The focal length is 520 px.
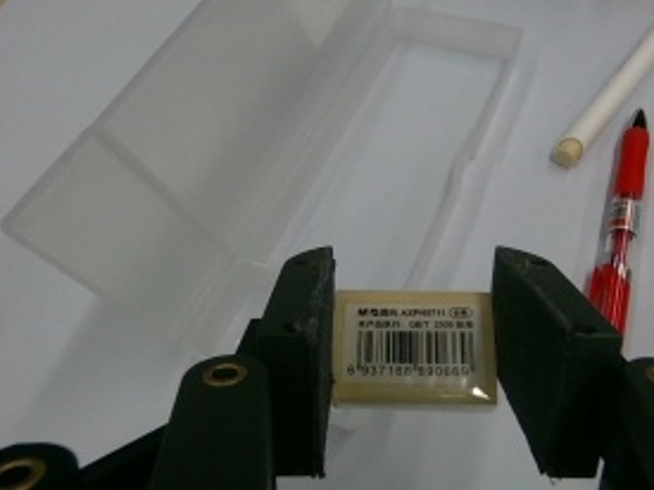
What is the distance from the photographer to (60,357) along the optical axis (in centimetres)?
22.7

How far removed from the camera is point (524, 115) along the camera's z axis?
251mm

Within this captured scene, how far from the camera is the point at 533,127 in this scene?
0.25m

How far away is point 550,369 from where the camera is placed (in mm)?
72

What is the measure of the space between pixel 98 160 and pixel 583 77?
0.755ft

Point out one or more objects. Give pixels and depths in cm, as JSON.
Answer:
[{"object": "eraser", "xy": [414, 348], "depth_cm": 8.7}]

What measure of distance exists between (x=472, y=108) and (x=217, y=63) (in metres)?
0.13

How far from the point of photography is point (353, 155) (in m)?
0.26

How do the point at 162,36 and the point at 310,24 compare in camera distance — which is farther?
the point at 162,36

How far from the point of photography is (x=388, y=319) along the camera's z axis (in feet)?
0.29

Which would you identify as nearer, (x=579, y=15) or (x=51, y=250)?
(x=51, y=250)

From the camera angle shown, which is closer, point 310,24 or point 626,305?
point 626,305

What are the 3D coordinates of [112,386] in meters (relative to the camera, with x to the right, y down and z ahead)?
(-0.087, 0.058, 0.216)

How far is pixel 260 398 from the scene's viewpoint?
0.07m

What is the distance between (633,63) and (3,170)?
33.4 centimetres

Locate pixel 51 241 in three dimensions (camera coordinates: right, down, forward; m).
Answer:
(-0.083, -0.001, 0.163)

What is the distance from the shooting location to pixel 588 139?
225 mm

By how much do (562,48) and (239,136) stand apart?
182 mm
